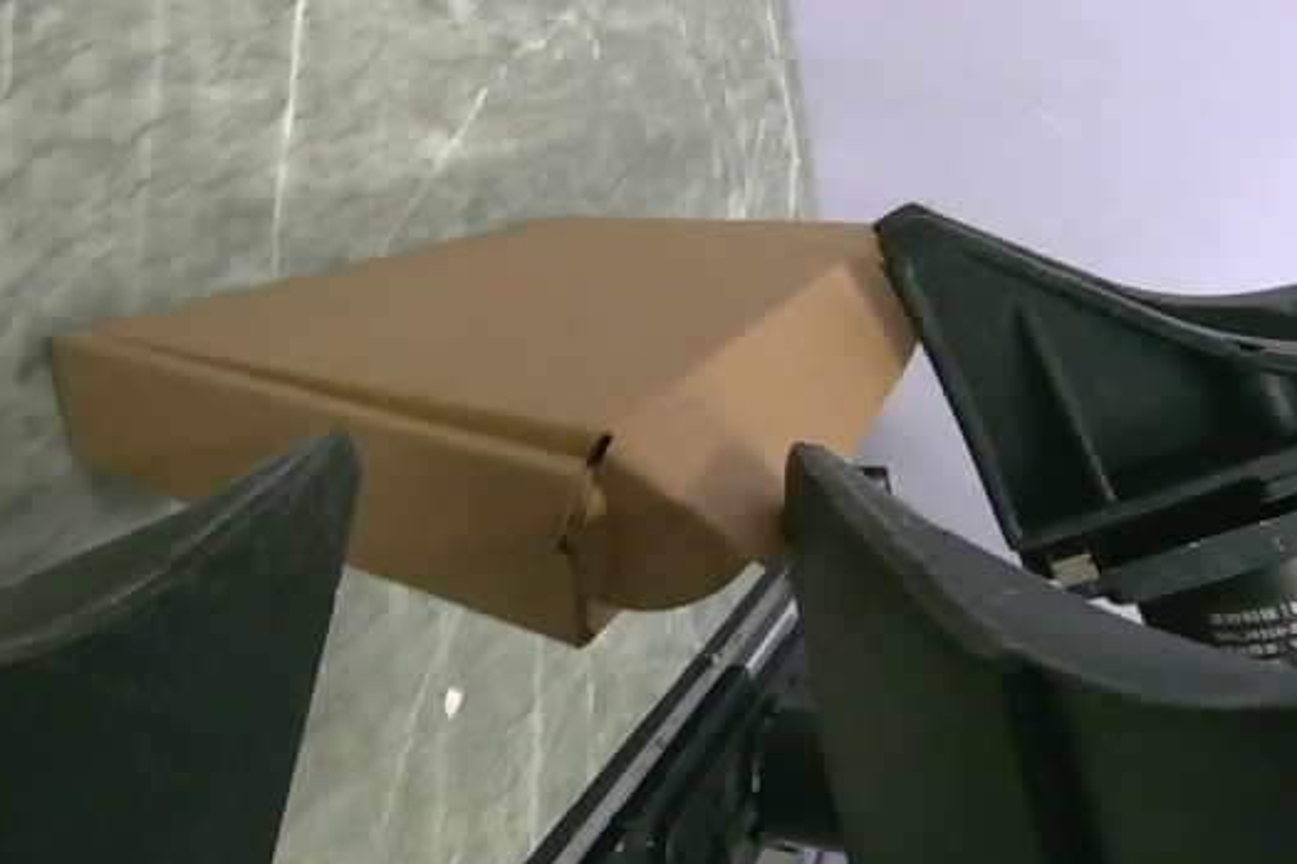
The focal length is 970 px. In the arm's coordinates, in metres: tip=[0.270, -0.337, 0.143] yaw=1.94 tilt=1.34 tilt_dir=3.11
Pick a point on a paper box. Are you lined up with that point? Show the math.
Paper box: at (575, 399)
Where the gripper would land if lowered vertically: (564, 458)
Offset right in the image ≈ 0.004 m
Offset up in the image ≈ 0.009 m
Image right, in the arm's axes = (cos(yaw), sin(yaw)) = (cos(1.94), sin(1.94)) = (-0.361, 0.933)
Image up, in the arm's axes = (-sin(yaw), cos(yaw)) = (-0.933, -0.361)
Move = offset right * image right + offset up * image up = 0.004 * (-0.361, 0.933) + 0.009 * (-0.933, -0.361) = (-0.010, 0.000) m
New position = tip + move = (0.270, -0.337) + (-0.010, 0.000) = (0.260, -0.337) m
Distance to move = sqrt((-0.010)^2 + 0.000^2) = 0.010 m
Lined up (within 0.02 m)? 0.010 < 0.02, so yes
